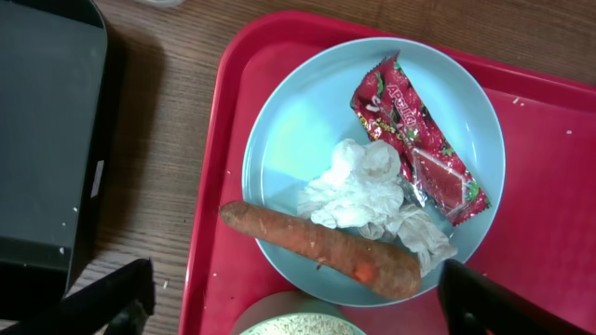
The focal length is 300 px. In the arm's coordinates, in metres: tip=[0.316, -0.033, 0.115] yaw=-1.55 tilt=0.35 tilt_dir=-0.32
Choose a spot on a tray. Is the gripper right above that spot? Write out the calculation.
Tray: at (536, 249)
Going straight down, the gripper lands at: (276, 194)
Offset right in the image ≈ 0.220 m
Offset up in the image ≈ -0.053 m
Image right, in the arm's axes = (cos(yaw), sin(yaw)) = (cos(-1.55), sin(-1.55)) = (0.021, -1.000)
Image up, in the arm's axes = (-sin(yaw), cos(yaw)) = (1.000, 0.021)
Move = offset right × image right + offset up × image up = 0.220 × (0.021, -1.000) + (-0.053) × (1.000, 0.021) = (-0.048, -0.221) m
New position = tip + move = (0.316, -0.033) + (-0.048, -0.221) = (0.268, -0.254) m
Distance to move = √((-0.048)² + (-0.221)²) = 0.226 m
Lined up (within 0.02 m)? 0.226 ≥ 0.02, so no
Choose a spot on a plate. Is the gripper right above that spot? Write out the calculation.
Plate: at (307, 119)
Going straight down, the gripper lands at: (276, 194)
Offset right in the image ≈ 0.022 m
Offset up in the image ≈ 0.053 m
Image right, in the arm's axes = (cos(yaw), sin(yaw)) = (cos(-1.55), sin(-1.55)) = (0.021, -1.000)
Image up, in the arm's axes = (-sin(yaw), cos(yaw)) = (1.000, 0.021)
Move = offset right × image right + offset up × image up = 0.022 × (0.021, -1.000) + 0.053 × (1.000, 0.021) = (0.053, -0.021) m
New position = tip + move = (0.316, -0.033) + (0.053, -0.021) = (0.369, -0.054) m
Distance to move = √(0.053² + (-0.021)²) = 0.057 m
Lined up (within 0.02 m)? 0.057 ≥ 0.02, so no
